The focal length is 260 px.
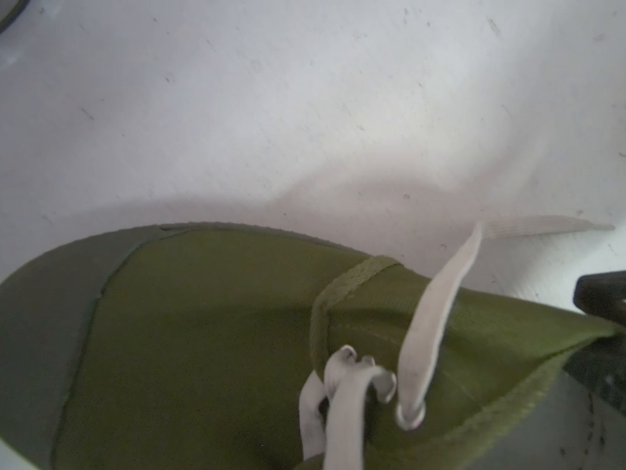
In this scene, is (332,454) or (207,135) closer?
(332,454)

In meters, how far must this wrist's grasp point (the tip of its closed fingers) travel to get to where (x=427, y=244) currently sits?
0.086

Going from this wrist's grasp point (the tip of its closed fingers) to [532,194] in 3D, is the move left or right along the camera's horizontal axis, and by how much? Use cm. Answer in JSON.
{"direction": "right", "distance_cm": 11.7}

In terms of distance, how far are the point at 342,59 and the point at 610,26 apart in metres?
0.163

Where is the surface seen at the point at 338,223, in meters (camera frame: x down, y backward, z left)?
(-0.005, -0.137, -0.015)

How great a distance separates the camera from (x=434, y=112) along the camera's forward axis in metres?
0.138

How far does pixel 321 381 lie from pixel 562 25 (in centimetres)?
21.8

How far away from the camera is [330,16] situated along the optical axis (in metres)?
0.136

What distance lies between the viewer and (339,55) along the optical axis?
136 millimetres

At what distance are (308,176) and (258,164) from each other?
0.084 ft

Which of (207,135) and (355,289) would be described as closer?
(355,289)

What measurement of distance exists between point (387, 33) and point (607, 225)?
169 millimetres

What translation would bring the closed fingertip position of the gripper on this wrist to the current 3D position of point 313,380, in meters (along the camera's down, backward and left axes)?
(-0.005, -0.001, 0.011)

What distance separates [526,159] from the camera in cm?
14.0

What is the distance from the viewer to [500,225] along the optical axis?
139 millimetres

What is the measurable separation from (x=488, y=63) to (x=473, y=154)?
0.047 m

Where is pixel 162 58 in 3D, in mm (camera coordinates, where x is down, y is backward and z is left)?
(-76, -135, 68)

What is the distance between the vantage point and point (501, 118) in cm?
13.9

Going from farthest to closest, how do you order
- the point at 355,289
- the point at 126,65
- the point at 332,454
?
the point at 126,65, the point at 355,289, the point at 332,454

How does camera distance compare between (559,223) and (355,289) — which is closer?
(355,289)

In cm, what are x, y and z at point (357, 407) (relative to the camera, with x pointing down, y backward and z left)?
(4.6, -7.1, -1.3)

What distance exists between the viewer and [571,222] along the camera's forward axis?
0.463 ft

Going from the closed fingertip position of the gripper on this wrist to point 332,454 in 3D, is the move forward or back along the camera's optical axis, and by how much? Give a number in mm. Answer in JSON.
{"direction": "back", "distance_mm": 30}

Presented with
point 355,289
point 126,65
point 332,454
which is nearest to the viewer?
point 332,454

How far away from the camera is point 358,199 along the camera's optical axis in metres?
0.138

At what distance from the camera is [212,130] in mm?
135

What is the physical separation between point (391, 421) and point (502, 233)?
124 mm
